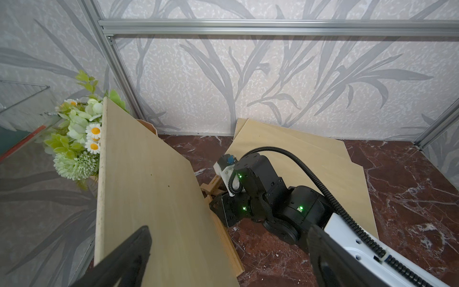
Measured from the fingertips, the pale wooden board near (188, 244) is 187mm away.
